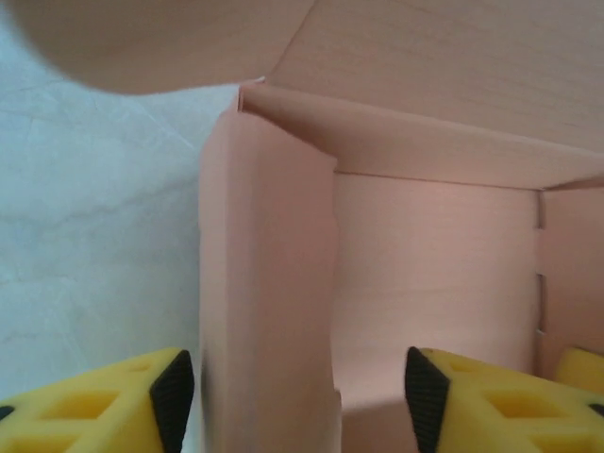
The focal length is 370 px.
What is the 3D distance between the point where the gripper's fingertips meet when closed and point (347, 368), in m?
0.043

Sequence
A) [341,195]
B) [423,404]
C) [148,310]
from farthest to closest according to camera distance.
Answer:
[341,195] > [148,310] > [423,404]

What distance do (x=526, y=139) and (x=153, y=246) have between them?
111 millimetres

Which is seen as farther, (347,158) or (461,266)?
(461,266)

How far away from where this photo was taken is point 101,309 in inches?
4.15

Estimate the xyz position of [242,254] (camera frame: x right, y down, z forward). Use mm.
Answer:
(-10, 5, 69)

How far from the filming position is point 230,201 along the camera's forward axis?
0.226 ft

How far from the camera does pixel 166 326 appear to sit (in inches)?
4.37

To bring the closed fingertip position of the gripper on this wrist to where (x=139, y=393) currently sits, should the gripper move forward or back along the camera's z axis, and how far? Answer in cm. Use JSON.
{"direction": "back", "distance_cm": 2.6}

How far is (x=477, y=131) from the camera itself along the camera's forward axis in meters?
0.095

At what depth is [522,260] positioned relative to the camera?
0.524ft

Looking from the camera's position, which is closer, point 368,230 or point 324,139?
point 324,139

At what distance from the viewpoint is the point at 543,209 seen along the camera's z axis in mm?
160

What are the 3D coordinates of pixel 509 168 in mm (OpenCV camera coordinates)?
(73, -20, 127)

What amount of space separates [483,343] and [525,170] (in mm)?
72

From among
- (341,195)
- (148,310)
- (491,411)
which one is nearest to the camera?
(491,411)

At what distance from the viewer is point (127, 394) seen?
66mm

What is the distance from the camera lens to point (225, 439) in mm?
69

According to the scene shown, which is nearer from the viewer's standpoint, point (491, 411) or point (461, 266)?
point (491, 411)

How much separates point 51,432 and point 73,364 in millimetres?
52

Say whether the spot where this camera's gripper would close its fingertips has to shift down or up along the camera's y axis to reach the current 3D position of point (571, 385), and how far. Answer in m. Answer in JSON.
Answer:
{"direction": "down", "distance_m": 0.026}

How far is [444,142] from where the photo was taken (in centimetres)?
10.2

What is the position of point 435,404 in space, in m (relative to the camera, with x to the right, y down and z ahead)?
(0.029, 0.036, 0.076)

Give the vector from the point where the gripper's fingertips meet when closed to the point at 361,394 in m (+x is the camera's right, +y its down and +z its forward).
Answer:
(0.022, 0.024, 0.039)

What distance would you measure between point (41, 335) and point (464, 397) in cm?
10.6

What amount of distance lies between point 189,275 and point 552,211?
0.149 m
